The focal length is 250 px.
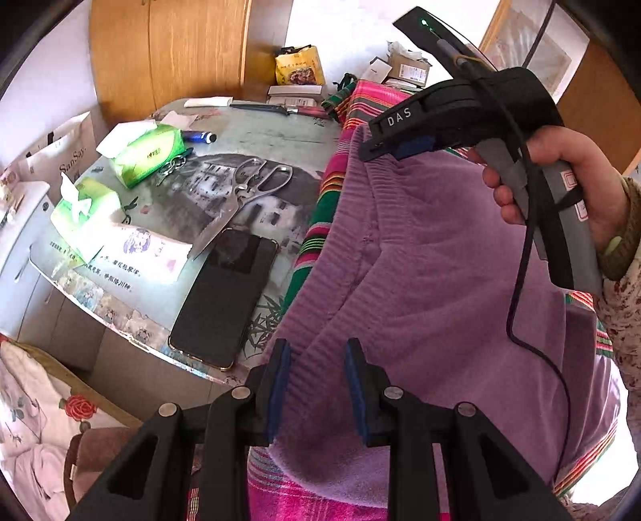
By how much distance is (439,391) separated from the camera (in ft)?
0.408

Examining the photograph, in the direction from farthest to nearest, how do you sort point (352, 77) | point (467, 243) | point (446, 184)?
1. point (352, 77)
2. point (446, 184)
3. point (467, 243)

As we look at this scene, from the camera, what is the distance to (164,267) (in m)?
0.258

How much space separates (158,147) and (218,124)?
0.178 metres

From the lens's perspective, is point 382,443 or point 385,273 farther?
point 385,273

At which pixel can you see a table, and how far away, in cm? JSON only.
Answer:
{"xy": [281, 132], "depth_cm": 43.6}

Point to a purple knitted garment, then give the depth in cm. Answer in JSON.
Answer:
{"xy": [433, 257], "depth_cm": 16.8}

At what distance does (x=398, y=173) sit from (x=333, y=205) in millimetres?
75

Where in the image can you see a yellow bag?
(299, 66)

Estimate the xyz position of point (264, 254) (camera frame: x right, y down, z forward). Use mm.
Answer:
(-65, -33, 289)

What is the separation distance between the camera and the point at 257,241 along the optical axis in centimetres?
29.4

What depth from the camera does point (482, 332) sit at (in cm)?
14.7

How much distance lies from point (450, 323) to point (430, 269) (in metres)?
0.041

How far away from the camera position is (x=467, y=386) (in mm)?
127

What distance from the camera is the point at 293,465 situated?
0.095 metres

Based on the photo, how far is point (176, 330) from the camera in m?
0.226

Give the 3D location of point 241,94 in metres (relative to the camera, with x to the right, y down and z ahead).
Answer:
(-0.283, -0.693, 0.685)

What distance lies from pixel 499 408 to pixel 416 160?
0.778 feet

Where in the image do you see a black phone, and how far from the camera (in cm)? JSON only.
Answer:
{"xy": [224, 297], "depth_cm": 25.6}

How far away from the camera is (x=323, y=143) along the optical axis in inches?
17.31

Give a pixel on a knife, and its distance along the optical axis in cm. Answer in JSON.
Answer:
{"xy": [261, 106], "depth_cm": 48.0}

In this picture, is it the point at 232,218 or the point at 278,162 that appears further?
the point at 278,162
